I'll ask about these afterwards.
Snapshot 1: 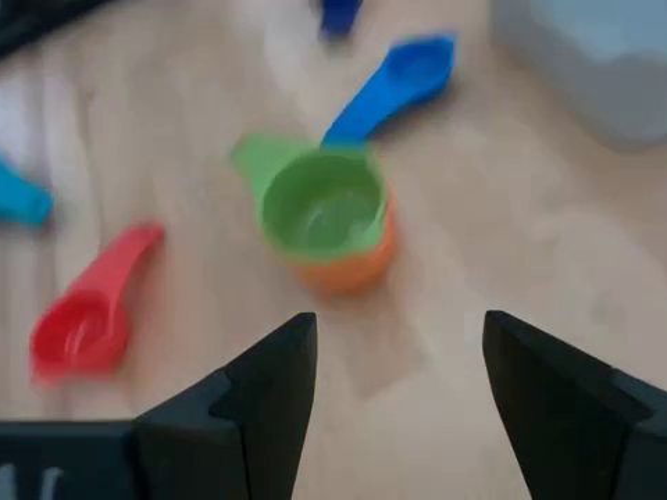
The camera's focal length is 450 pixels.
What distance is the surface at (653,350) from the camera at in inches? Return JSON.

{"result_in": 9.0}

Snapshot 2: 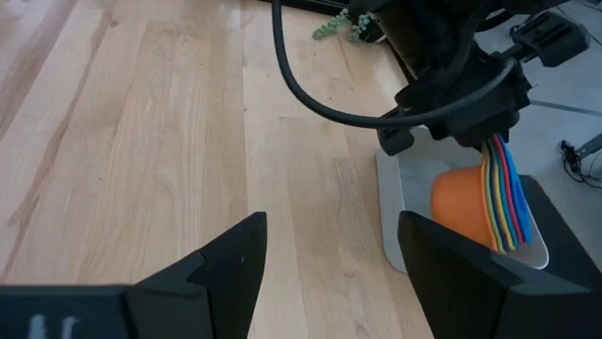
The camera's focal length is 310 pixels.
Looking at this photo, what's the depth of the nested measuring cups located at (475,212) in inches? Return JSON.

{"result_in": 11.4}

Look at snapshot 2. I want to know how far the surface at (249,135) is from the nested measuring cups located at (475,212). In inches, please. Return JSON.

{"result_in": 10.3}

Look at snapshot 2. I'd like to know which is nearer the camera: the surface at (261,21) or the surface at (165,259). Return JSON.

{"result": "surface at (165,259)"}

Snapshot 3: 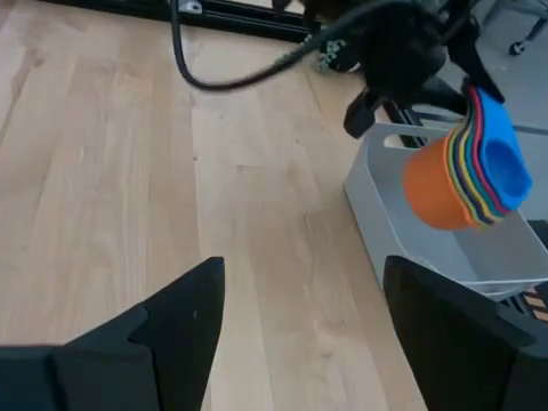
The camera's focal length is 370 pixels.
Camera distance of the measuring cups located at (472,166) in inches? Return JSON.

{"result_in": 11.4}

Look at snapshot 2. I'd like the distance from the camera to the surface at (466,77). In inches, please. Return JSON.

{"result_in": 9.6}

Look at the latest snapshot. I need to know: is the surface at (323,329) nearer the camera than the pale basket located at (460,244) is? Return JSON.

{"result": true}

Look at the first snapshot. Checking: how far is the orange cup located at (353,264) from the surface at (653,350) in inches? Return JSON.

{"result_in": 6.5}

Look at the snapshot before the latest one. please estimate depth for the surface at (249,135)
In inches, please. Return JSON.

{"result_in": 14.9}

